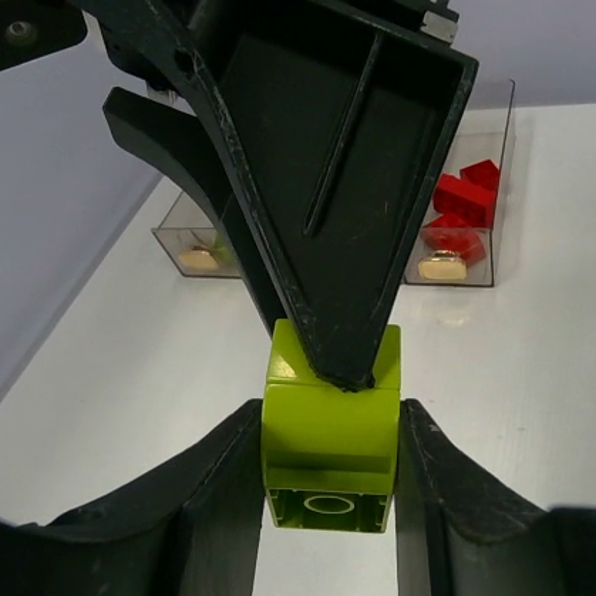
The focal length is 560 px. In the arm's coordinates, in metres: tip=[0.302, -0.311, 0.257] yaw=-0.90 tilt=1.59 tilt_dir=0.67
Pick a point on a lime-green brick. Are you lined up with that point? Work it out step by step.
Lime-green brick: at (330, 440)
Where the gripper would land if it went straight down: (325, 413)
Error right in the image ≈ 0.005 m
Error up in the image ≈ -0.017 m
Image right, in the arm's axes = (cos(yaw), sin(yaw)) = (cos(-0.90), sin(-0.90)) = (0.622, -0.783)
Image up, in the arm's axes = (-sin(yaw), cos(yaw)) = (0.783, 0.622)
Move = error right × image right + error up × image up = 0.005 × (0.622, -0.783) + (-0.017) × (0.783, 0.622) = (-0.010, -0.014) m
Goal = tip + move = (0.302, -0.311) + (-0.010, -0.014) = (0.292, -0.325) m
Length of the move = √((-0.010)² + (-0.014)²) = 0.017 m
Lined up (within 0.02 m)? 0.017 < 0.02, so yes
